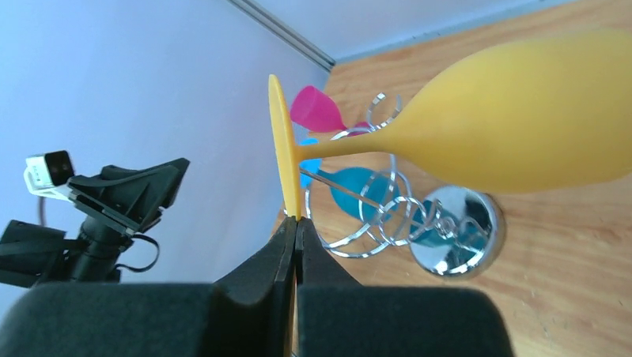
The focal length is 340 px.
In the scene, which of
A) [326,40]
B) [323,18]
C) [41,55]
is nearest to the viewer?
[41,55]

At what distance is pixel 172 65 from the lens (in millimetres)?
789

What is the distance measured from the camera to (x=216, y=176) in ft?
2.88

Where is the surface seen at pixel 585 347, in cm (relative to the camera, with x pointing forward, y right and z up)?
(35.9, 28.5, -18.0)

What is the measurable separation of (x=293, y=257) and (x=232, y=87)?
84.7cm

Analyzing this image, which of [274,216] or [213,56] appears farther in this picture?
[274,216]

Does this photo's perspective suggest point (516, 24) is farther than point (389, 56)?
No

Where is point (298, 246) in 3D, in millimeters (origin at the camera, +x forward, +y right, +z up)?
(106, -5, -21)

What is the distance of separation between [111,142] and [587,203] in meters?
0.85

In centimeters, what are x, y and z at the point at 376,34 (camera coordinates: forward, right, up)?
(81.8, 14.6, 34.7)

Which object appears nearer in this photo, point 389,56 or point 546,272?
point 546,272

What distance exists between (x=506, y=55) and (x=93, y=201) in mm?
436

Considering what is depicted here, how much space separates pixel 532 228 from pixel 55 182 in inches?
23.47

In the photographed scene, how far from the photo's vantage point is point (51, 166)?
0.40 m

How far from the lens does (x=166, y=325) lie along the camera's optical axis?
31 millimetres

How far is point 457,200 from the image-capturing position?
0.51 meters

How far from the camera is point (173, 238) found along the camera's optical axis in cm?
83.2

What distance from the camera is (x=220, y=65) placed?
2.802 feet

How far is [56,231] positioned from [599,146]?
522 mm

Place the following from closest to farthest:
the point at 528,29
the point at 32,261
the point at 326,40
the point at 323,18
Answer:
the point at 32,261, the point at 528,29, the point at 323,18, the point at 326,40

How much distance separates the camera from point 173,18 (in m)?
0.78

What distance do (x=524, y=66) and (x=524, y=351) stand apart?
15.47 inches

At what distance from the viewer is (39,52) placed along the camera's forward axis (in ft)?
2.13
